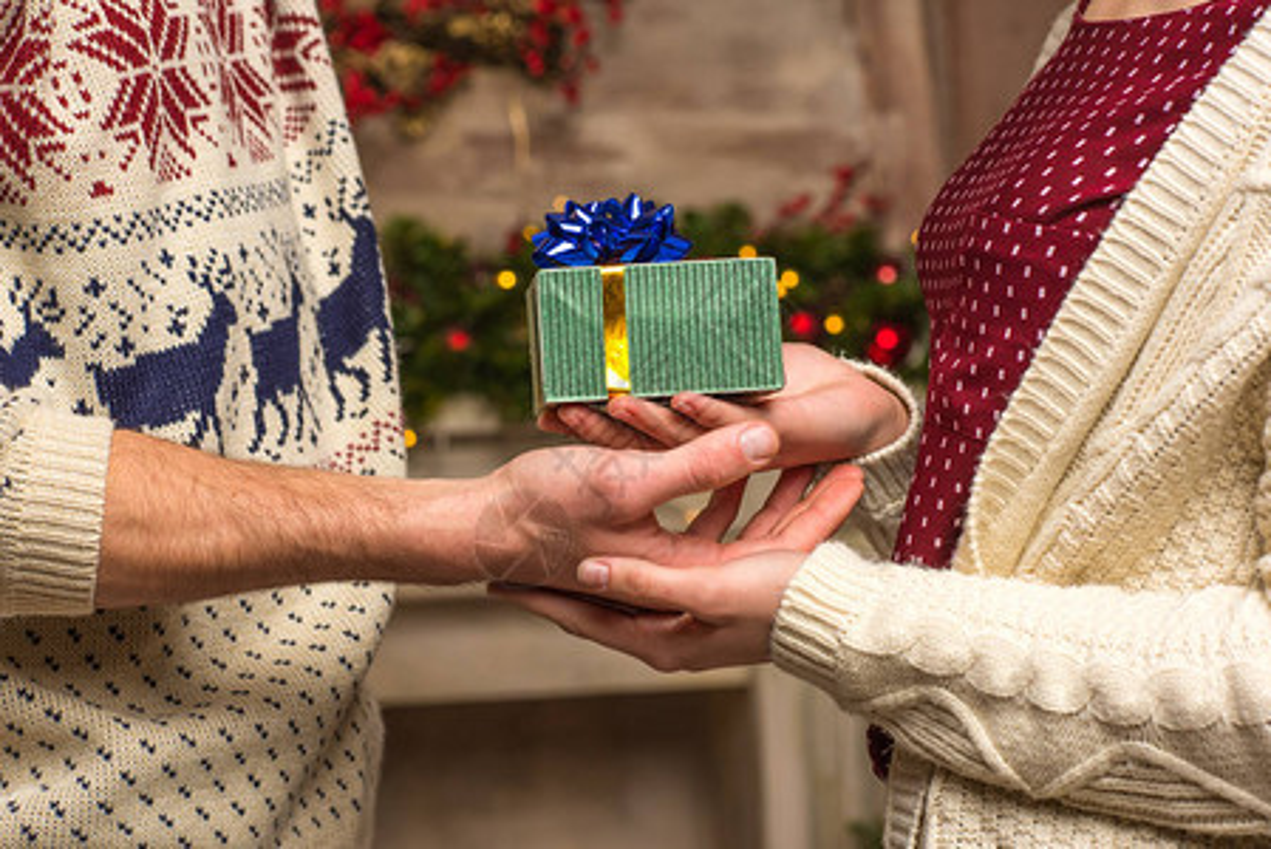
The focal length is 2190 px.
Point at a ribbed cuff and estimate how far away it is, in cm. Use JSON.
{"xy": [825, 612], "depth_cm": 109.0}
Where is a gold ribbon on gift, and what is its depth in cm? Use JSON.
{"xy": [615, 332], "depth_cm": 111.5}
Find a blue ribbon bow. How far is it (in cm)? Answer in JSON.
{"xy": [610, 236], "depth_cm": 112.6}
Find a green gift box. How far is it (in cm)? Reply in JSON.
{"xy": [655, 329], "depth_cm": 111.5}
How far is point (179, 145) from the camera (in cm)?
118.4
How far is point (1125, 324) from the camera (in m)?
1.074
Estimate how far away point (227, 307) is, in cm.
120.2
